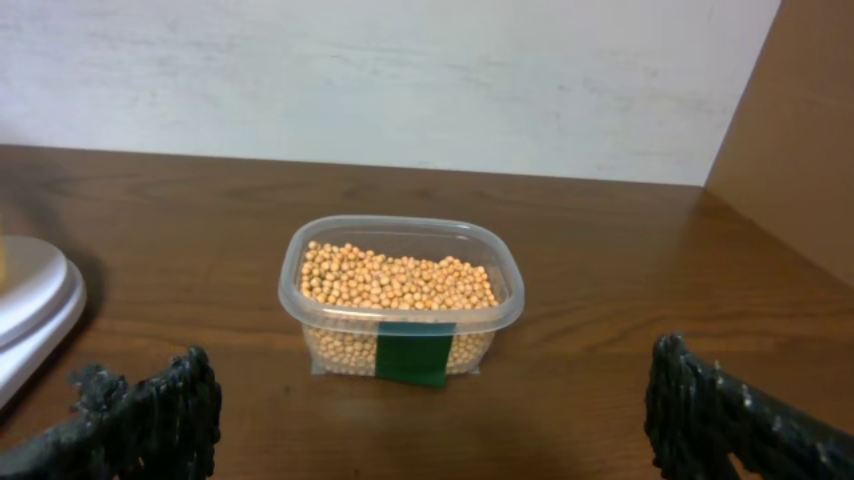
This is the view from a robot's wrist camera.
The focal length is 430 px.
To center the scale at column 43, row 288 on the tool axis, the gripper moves 25.7 centimetres to the left and 8.0 centimetres down.
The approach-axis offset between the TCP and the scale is 17.5 centimetres.
